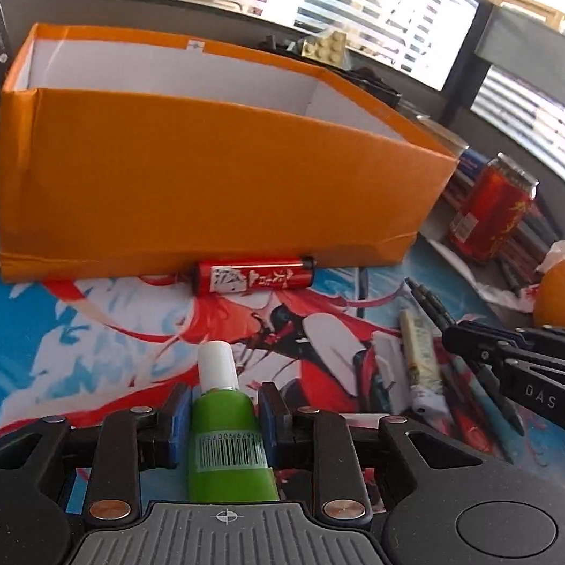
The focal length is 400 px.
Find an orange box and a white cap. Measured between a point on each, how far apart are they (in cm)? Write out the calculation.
Orange box: at (148, 152), depth ≈ 16.3 cm
White cap: at (217, 371), depth ≈ 14.6 cm
Difference across the image ≈ 9.5 cm
Depth difference = 16.3 − 14.6 = 1.7 cm
Straight-line distance = √(difference across the image² + depth difference²) = √(9.5² + 1.7²) = 9.7 cm
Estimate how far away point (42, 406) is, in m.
0.149
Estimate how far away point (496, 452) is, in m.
0.193
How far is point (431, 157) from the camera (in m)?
0.228
